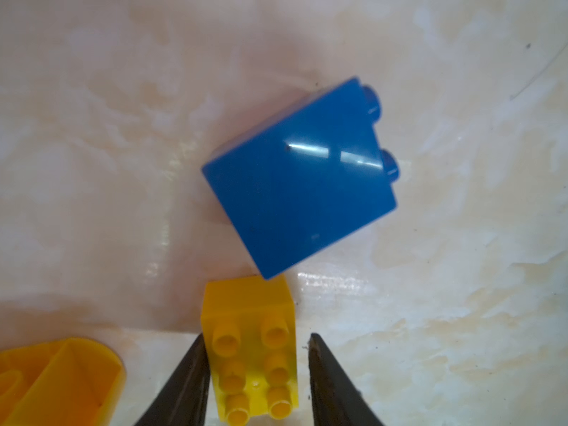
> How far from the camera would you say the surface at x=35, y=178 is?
~0.070 meters
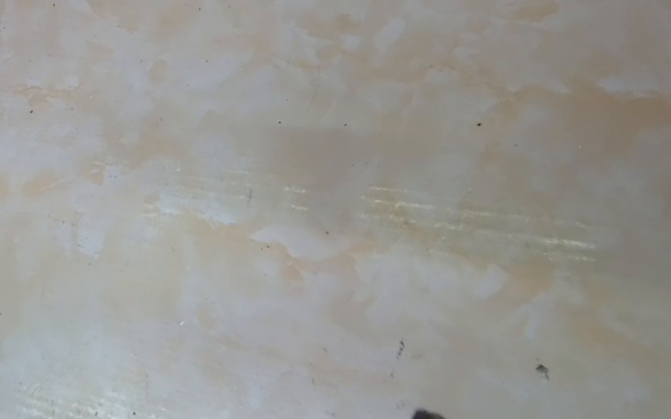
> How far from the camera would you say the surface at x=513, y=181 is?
~0.206 meters
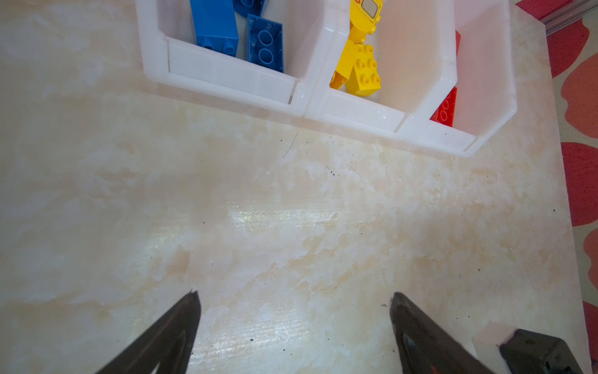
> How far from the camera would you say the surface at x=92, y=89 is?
~0.155 meters
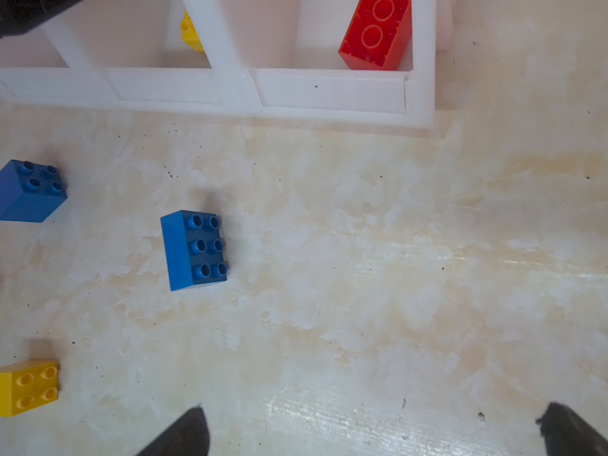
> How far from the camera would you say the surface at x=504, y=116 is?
~0.185 meters
